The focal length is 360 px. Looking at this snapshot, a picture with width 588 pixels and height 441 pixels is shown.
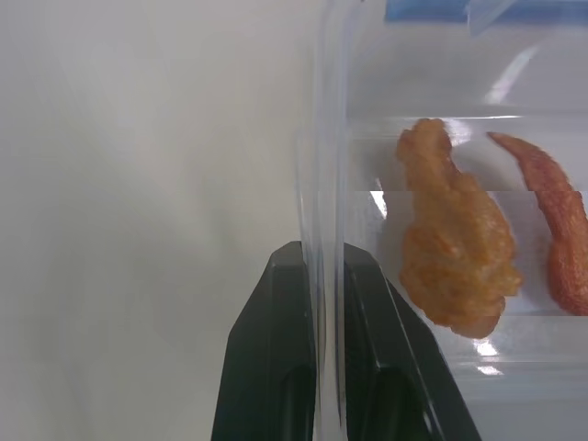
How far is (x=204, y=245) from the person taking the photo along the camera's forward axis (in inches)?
5.43

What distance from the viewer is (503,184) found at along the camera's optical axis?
12.6cm

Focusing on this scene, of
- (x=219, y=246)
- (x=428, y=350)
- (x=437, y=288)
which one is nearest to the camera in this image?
(x=428, y=350)

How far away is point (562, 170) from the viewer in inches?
4.71

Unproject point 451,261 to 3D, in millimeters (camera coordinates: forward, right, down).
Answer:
(98, 43, 11)

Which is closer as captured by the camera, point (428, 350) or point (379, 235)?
point (428, 350)

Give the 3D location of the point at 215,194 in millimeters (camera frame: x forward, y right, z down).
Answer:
(142, -31, -11)

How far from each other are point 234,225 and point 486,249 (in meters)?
0.086

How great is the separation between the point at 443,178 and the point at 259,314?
74 mm

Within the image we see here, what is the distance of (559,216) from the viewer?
0.114 metres

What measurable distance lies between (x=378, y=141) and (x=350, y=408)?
9.2 cm

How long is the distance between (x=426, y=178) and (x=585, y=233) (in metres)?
0.053

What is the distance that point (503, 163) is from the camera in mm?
127

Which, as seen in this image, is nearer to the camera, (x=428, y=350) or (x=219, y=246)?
(x=428, y=350)

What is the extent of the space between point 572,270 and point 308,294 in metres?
0.096

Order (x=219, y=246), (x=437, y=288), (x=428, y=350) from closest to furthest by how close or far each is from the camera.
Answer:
(x=428, y=350), (x=437, y=288), (x=219, y=246)

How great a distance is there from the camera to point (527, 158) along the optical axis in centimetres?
12.3

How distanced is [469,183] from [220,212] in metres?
0.088

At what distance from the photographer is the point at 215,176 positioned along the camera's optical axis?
143 mm

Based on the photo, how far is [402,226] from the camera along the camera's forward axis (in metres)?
0.118

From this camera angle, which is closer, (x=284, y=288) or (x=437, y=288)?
(x=284, y=288)

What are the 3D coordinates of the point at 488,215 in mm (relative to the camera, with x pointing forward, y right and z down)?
(103, 56, -2)

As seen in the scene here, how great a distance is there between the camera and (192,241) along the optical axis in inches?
5.45
